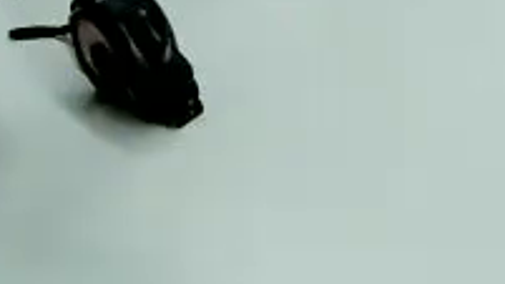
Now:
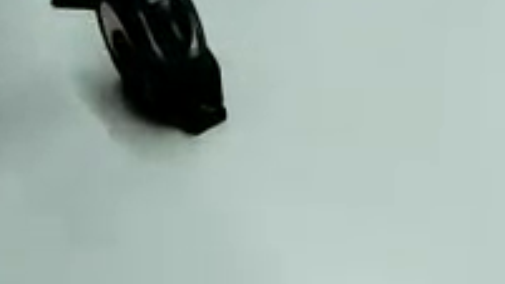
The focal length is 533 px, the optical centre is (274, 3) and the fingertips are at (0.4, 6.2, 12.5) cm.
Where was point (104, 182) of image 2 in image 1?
[88, 188]
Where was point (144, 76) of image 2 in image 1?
[124, 83]
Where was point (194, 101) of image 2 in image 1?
[173, 100]
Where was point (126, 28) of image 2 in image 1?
[108, 39]
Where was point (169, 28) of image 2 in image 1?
[148, 33]
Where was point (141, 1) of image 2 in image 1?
[120, 13]
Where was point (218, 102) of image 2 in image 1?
[196, 97]
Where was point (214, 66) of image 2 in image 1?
[187, 67]
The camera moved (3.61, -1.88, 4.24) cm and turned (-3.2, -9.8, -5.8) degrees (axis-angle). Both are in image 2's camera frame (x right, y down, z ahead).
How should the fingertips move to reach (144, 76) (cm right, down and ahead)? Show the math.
Match in image 1: (124, 83)
Lens distortion: small
Without the rotation = (124, 83) rotated by (3.2, 9.8, 5.8) degrees = (214, 40)
Disparity in x = 214 - 144 = 70 px
Pixels from centre = 214 - 274 = -60 px
Depth = (focal length · move right - pixels from centre · move ahead) / disparity = (533 · 3.61 - (-60) · 4.24) / 70 = (1924.13 - (-254.4)) / 70 = 2178.53 / 70 = 31.1 cm
Right of the camera ≈ -7.8 cm
Down from the camera ≈ 4.4 cm
Offset = (right, down, depth) - fingertips = (-7.8, 4.4, 31.1) - (0.4, 6.2, 12.5) = (-8.2, -1.8, 18.6) cm
Is that point where the fingertips would close? no
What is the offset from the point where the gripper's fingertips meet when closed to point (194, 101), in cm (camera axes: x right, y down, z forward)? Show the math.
Match in image 1: (173, 100)
Lens distortion: small
Without the rotation = (173, 100) rotated by (3.2, 9.8, 5.8) degrees = (258, 62)
Disparity in x = 258 - 194 = 64 px
Pixels from centre = 258 - 274 = -16 px
Depth = (focal length · move right - pixels from centre · move ahead) / disparity = (533 · 3.61 - (-16) · 4.24) / 64 = (1924.13 - (-67.84)) / 64 = 1991.97 / 64 = 31.1 cm
Right of the camera = (x - centre x) · depth / focal length = (194 - 274) · 31.1 / 533 = -4.7 cm
Down from the camera = (y - centre y) · depth / focal length = (101 - 3) · 31.1 / 533 = 5.7 cm
Offset = (right, down, depth) - fingertips = (-4.7, 5.7, 31.1) - (0.4, 6.2, 12.5) = (-5.1, -0.5, 18.6) cm
Is that point where the fingertips would close? no
